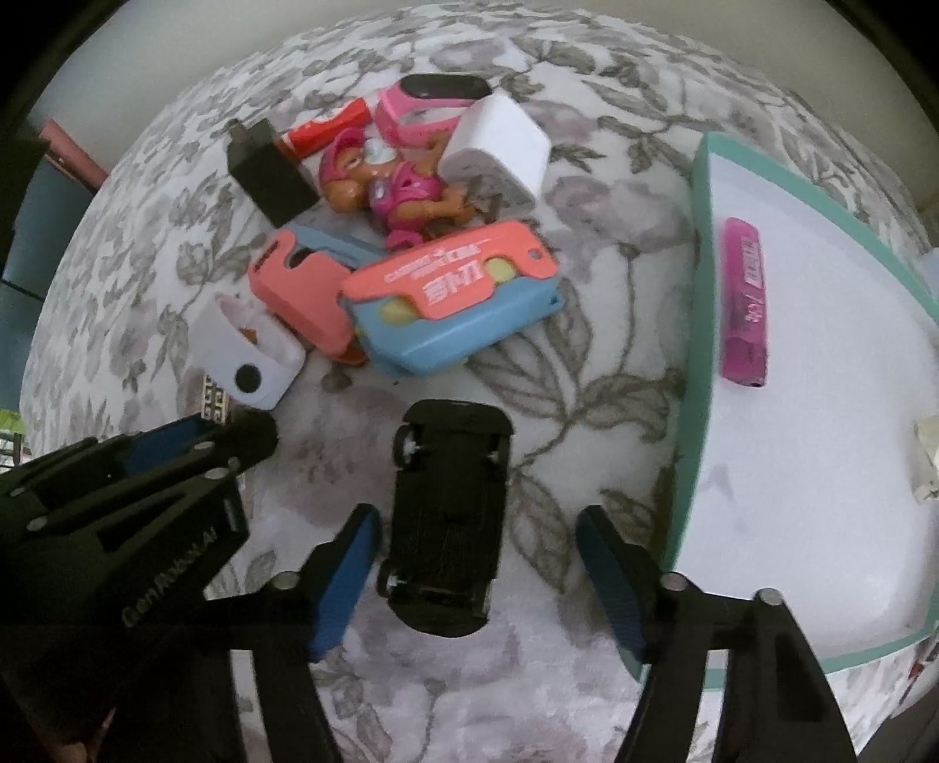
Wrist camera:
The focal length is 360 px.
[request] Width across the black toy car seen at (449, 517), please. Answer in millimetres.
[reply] 34 mm
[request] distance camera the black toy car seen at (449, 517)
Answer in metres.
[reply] 0.102 m
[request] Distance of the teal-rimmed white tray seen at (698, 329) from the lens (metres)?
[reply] 0.116 m
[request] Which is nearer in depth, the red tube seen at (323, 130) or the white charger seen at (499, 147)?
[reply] the white charger
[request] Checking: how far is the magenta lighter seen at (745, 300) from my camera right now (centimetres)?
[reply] 11.2 cm
